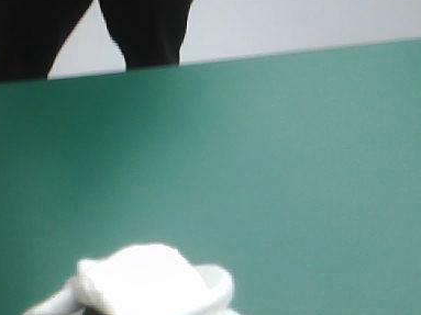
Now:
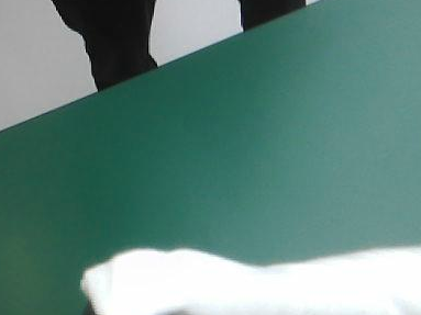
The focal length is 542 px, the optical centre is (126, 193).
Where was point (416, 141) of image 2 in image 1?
[256, 166]
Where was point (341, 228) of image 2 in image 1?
[202, 211]
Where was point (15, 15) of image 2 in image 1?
out of view
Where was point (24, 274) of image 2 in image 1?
out of view
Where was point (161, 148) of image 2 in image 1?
[75, 134]
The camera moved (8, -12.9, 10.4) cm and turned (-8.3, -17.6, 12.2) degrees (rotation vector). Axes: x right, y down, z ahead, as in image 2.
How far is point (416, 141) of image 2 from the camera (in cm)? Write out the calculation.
Match in image 1: (256, 166)
Lens distortion: small
Without the rotation = (256, 166) rotated by (8.3, 17.6, -12.2) degrees = (438, 26)
Disparity in y = 26 − 141 = -115 px
Pixels from centre = 26 − 193 = -167 px
Depth = (focal length × move down − pixels from centre × move ahead) / disparity = (542 × (-12.9) − (-167) × 10.4) / (-115) = (-6991.8 − (-1736.8)) / (-115) = -5255 / (-115) = 45.7 cm
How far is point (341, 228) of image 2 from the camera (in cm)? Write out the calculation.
Match in image 1: (202, 211)
Lens distortion: small
Without the rotation = (202, 211) rotated by (8.3, 17.6, -12.2) degrees = (379, 93)
Disparity in y = 93 − 228 = -135 px
Pixels from centre = 93 − 193 = -100 px
Depth = (focal length × move down − pixels from centre × move ahead) / disparity = (542 × (-12.9) − (-100) × 10.4) / (-135) = (-6991.8 − (-1040)) / (-135) = -5951.8 / (-135) = 44.1 cm
